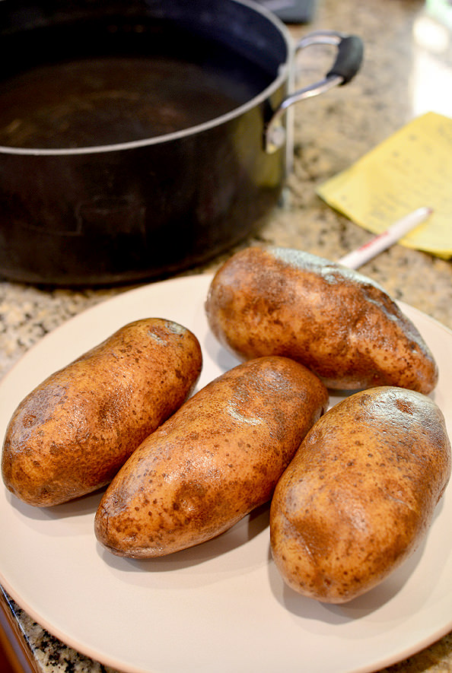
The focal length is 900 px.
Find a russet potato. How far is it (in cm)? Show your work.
Position in the image: (211, 459)
Endpoints: (108, 548), (311, 373)
Size in pixels = √((311 - 108)² + (548 - 373)²) = 268 px
True size ≈ 12.4 cm
Depth = focal length · true size / size in pixels = 900 · 12.4 / 268 = 41.6 cm
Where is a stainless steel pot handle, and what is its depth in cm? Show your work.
Position in the image: (330, 79)
Endpoints: (265, 147), (353, 35)
Size in pixels = √((353 - 265)² + (147 - 35)²) = 142 px
True size ≈ 8.9 cm
Depth = focal length · true size / size in pixels = 900 · 8.9 / 142 = 56.4 cm
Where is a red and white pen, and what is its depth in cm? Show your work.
Position in the image: (385, 239)
Endpoints: (344, 265), (432, 208)
Size in pixels = √((432 - 344)² + (265 - 208)²) = 105 px
True size ≈ 7.0 cm
Depth = focal length · true size / size in pixels = 900 · 7.0 / 105 = 60.0 cm
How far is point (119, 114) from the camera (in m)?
0.594
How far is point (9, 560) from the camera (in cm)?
41.8
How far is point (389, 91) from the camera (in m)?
0.761
